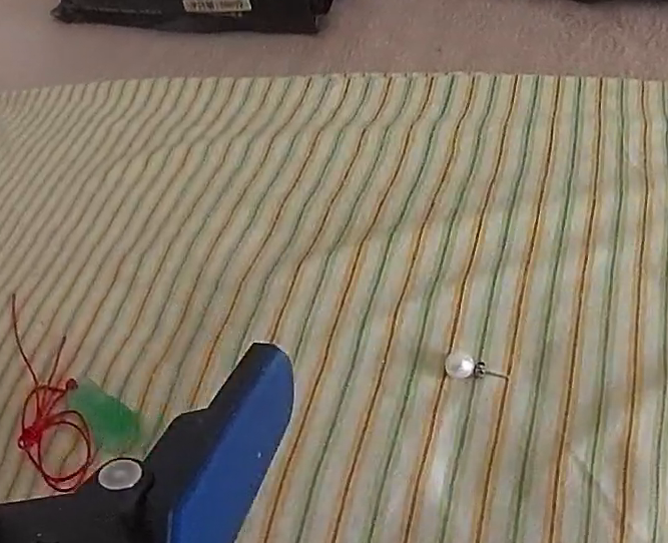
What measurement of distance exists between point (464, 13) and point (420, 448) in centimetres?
23.2

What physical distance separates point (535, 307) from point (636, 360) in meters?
0.036

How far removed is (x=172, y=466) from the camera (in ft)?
0.273

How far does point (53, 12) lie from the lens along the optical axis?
0.402m

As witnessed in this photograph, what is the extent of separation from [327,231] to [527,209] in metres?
0.071

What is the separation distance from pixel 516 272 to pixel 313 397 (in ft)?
0.248

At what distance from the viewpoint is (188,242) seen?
0.758 feet

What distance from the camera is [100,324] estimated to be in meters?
0.218

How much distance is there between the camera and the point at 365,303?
19.9cm

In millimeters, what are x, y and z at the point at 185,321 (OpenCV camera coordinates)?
(-52, 18, 211)

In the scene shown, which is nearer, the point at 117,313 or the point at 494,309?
the point at 494,309

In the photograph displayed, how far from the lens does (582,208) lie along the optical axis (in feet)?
0.659

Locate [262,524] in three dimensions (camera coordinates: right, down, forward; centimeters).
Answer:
(-2.3, 7.1, 16.4)

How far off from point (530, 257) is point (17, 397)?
19.1 cm

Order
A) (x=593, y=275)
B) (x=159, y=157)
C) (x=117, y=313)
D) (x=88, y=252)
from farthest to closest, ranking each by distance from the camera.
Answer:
(x=159, y=157) → (x=88, y=252) → (x=117, y=313) → (x=593, y=275)

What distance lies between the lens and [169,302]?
0.712ft

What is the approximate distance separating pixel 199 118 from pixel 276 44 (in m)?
0.067

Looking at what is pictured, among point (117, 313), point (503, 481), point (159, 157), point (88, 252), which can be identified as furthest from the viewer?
point (159, 157)

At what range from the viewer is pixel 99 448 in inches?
7.36

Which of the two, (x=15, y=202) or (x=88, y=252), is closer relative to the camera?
(x=88, y=252)

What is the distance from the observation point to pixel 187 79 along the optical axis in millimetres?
295

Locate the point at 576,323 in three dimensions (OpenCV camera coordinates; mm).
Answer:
(73, 17, 178)
